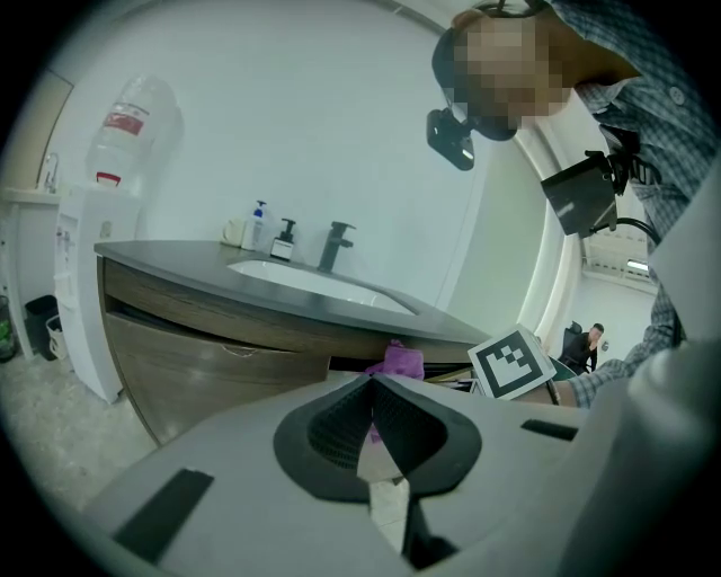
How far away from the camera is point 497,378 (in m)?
0.13

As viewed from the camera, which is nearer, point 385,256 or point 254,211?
point 254,211

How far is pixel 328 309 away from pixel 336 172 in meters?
0.61

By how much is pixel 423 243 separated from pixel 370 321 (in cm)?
66.3

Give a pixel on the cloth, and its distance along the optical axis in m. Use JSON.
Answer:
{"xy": [395, 360], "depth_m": 0.226}

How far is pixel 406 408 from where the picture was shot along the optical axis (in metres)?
0.07

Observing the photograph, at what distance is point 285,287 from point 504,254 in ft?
5.28

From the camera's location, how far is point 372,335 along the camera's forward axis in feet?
0.79

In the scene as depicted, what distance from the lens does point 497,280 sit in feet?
3.99

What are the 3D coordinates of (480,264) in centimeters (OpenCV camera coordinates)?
(83.6, -17.8, 109.4)

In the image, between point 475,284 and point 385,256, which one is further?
point 475,284

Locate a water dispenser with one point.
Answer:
[85,281]

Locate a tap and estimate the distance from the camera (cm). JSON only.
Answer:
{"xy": [334, 242], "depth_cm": 56.7}

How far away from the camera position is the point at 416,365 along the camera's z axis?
0.23 meters

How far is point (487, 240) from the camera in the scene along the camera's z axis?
1.07 m

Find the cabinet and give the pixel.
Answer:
(193, 355)

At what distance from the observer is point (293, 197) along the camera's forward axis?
0.56m

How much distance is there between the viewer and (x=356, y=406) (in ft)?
0.28

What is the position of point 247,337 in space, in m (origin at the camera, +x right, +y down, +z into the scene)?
(-0.149, 0.062, 0.186)

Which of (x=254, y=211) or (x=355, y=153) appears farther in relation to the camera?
(x=355, y=153)

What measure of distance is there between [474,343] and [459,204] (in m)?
0.78
